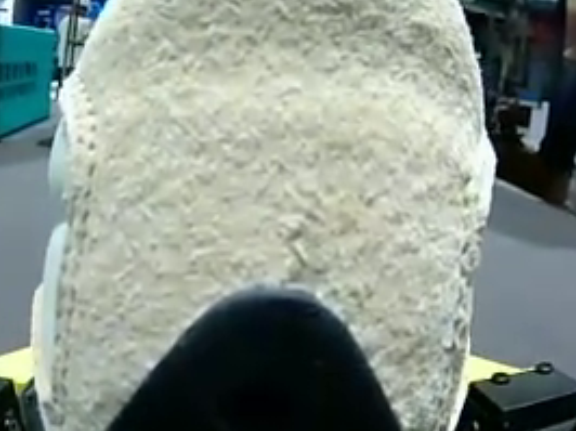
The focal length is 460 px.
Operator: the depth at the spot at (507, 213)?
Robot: roughly 0.389 meters
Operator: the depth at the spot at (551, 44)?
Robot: roughly 2.557 meters
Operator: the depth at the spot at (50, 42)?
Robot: roughly 0.599 meters
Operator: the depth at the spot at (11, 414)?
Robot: roughly 0.067 meters
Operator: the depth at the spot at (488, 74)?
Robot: roughly 2.548 meters
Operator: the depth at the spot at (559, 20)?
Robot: roughly 2.497 meters
